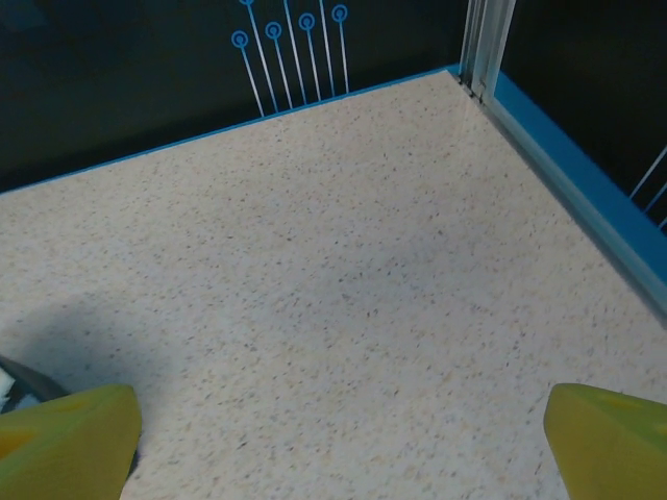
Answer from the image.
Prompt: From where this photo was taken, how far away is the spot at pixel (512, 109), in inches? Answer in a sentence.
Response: Relative to the camera, the spot at pixel (512, 109) sits at a depth of 18.1 in.

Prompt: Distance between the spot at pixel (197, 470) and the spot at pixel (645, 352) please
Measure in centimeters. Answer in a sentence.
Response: Measured point to point, the spot at pixel (197, 470) and the spot at pixel (645, 352) are 32.2 cm apart.

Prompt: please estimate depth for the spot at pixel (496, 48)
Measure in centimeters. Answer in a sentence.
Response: Looking through the camera, the spot at pixel (496, 48) is about 47.7 cm away.

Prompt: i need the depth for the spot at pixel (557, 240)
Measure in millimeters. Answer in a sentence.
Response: In camera coordinates, the spot at pixel (557, 240) has a depth of 345 mm.

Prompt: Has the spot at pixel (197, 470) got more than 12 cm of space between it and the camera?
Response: Yes

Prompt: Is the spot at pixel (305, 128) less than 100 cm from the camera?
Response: Yes

